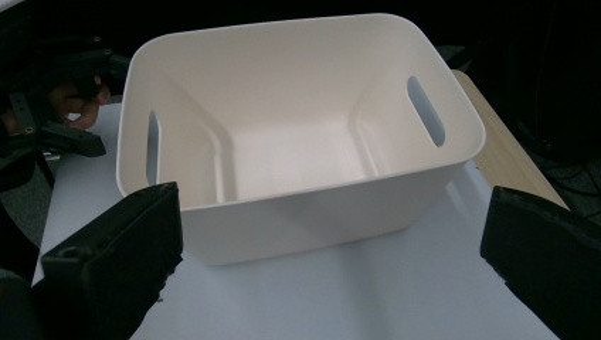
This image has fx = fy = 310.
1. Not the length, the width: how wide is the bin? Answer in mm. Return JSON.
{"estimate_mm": 259}
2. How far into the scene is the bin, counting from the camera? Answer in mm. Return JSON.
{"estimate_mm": 237}
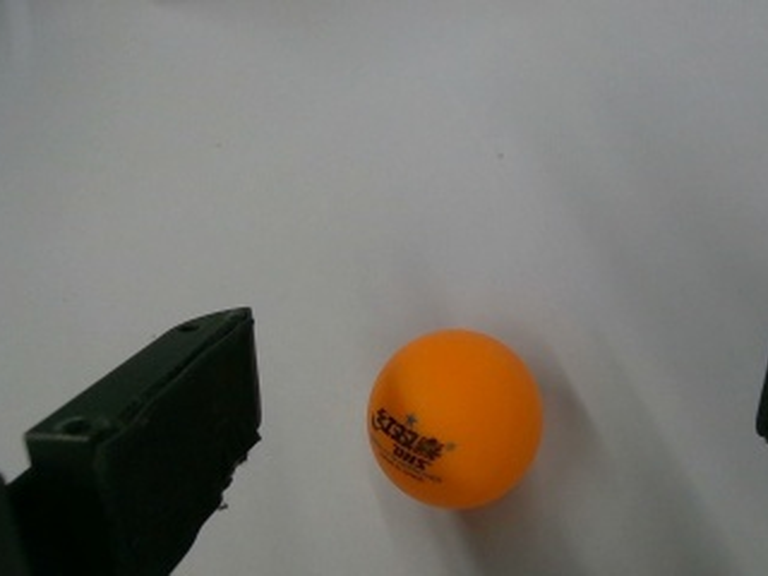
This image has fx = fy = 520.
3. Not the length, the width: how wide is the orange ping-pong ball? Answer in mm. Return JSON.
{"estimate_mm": 38}
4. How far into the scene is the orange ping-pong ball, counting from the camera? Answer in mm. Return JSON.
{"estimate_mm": 105}
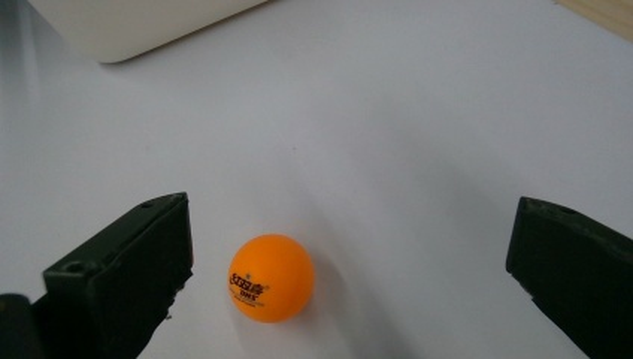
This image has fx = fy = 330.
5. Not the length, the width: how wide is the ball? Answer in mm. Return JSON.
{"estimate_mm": 38}
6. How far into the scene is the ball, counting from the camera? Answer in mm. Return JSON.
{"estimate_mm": 136}
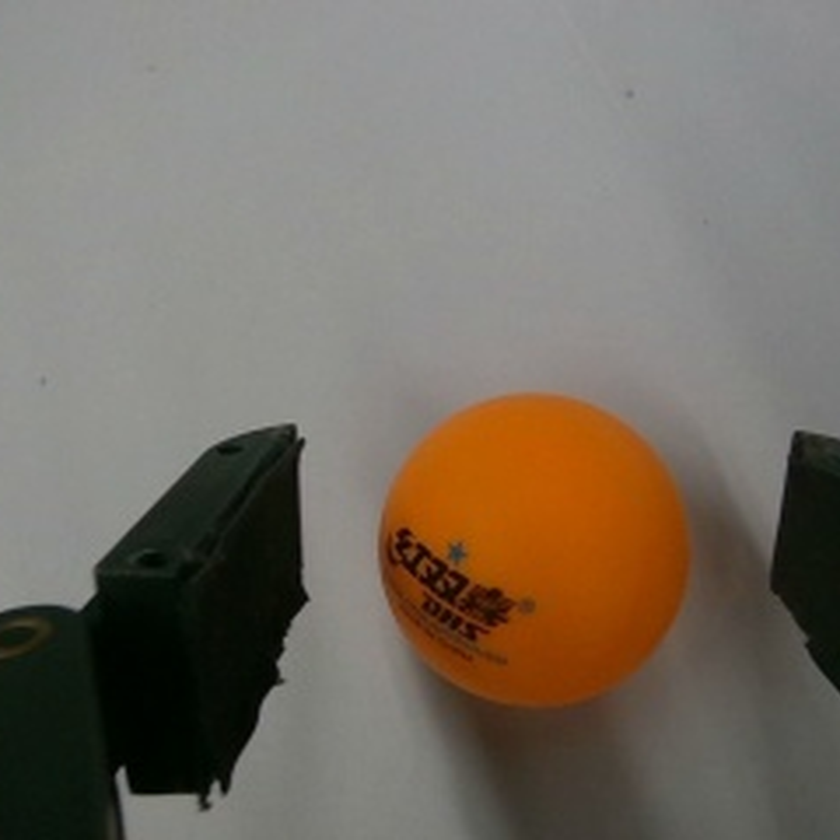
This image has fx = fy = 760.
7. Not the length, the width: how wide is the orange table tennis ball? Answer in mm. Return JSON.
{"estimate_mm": 37}
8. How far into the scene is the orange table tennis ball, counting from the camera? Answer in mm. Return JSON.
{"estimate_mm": 83}
